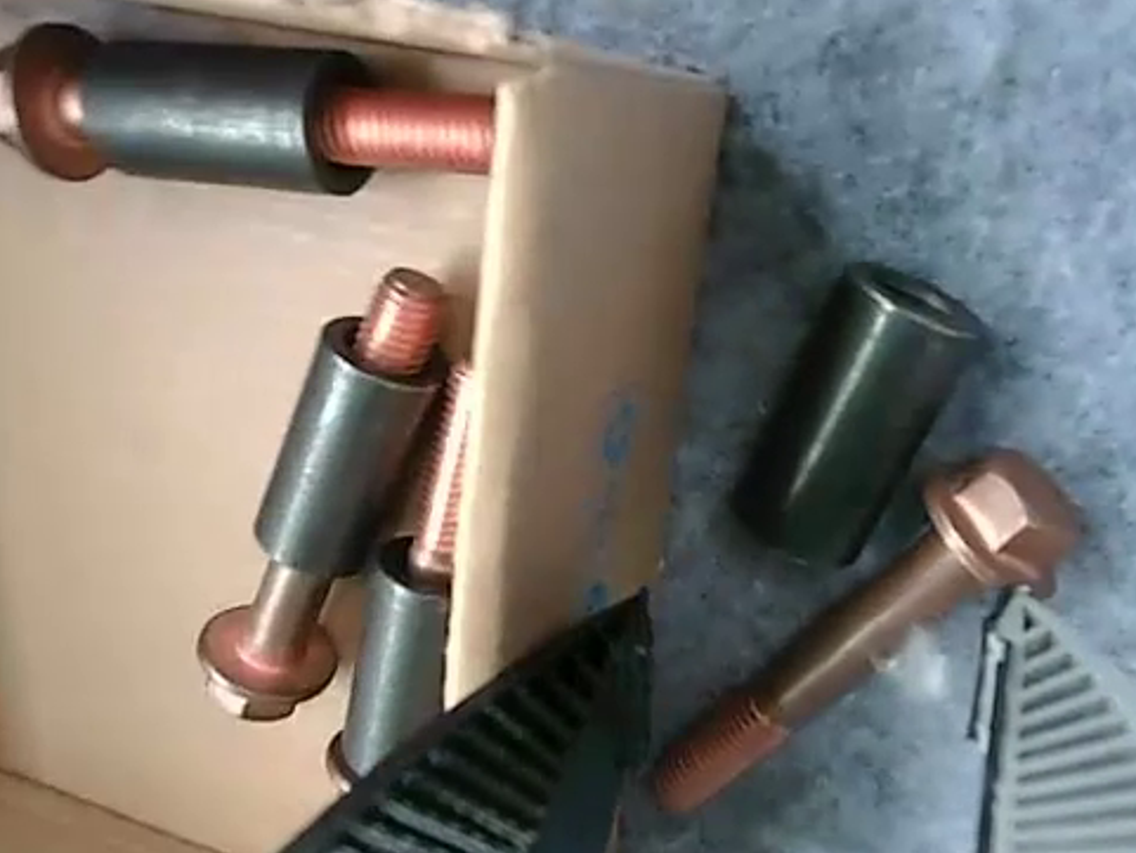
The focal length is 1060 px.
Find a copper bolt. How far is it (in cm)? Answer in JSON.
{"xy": [846, 643], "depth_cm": 13.8}
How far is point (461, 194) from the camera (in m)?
0.14
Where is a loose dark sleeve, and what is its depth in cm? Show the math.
Position in the image: (853, 407)
Opposite edges: (771, 546), (928, 282)
Size in pixels = √((928 − 771)² + (546 − 282)²) = 307 px
Real size ≈ 3.7 cm
Distance from the camera = focal length × real size / size in pixels = 1060 × 3.7 / 307 = 12.8 cm
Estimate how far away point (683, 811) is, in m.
0.17
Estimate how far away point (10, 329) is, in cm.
17.8
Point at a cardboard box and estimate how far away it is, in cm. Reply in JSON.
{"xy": [575, 372], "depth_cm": 10.2}
